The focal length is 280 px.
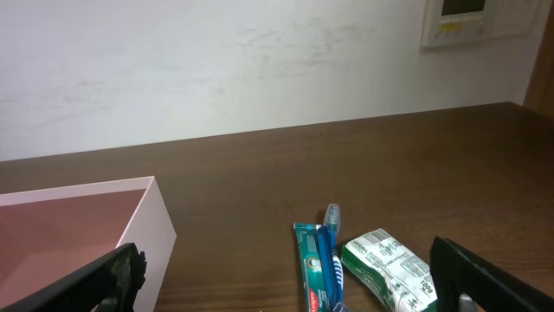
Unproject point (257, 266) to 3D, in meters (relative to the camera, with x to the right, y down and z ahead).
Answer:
(-0.019, 0.121, 0.305)

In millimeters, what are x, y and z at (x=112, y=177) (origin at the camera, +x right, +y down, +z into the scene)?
(-298, 40, 511)

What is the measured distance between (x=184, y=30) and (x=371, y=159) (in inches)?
16.31

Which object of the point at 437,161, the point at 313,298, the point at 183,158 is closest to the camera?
the point at 313,298

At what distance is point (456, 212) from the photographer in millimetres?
345

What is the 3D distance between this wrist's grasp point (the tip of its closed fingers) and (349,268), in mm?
210

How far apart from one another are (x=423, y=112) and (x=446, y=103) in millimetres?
54

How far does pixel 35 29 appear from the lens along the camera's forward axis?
1.674 ft

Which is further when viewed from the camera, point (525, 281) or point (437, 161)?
point (437, 161)

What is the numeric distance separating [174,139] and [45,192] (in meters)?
0.324

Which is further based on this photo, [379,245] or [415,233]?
[415,233]

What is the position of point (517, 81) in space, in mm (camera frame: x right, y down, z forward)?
(533, -163, 610)

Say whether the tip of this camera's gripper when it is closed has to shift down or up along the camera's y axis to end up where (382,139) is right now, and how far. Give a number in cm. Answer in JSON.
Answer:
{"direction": "up", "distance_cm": 6.4}

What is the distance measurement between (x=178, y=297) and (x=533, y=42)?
0.788m

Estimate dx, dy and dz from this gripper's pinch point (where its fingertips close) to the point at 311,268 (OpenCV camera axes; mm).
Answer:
(36, 75, 179)

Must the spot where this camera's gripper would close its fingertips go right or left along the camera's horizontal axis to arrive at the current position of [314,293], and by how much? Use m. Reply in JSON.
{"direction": "right", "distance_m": 0.035}

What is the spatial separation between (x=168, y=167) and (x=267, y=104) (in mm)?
238

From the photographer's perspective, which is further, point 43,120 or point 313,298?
point 43,120

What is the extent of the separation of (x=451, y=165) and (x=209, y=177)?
39.1 centimetres

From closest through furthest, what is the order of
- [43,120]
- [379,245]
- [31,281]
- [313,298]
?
[313,298]
[379,245]
[31,281]
[43,120]

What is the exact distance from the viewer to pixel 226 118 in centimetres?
61.2

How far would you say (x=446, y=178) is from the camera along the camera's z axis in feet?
1.337

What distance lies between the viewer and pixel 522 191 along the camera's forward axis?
36.6cm

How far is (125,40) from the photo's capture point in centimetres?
52.6

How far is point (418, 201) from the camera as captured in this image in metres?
0.370

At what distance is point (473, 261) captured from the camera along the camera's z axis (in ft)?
0.245

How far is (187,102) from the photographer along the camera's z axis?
1.936ft
